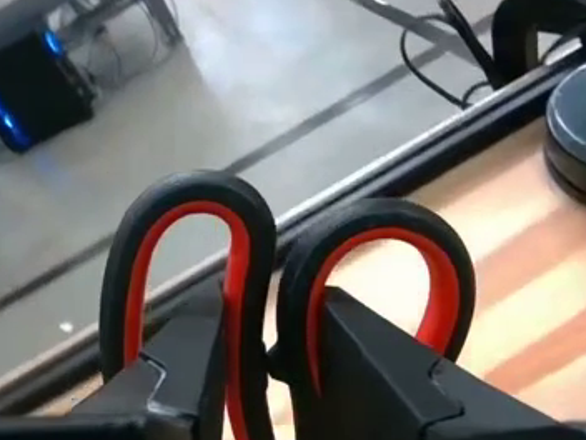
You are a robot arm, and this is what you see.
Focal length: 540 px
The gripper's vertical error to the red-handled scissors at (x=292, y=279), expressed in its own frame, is 1.2 centimetres up.
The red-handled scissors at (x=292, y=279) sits 9.9 centimetres from the camera.
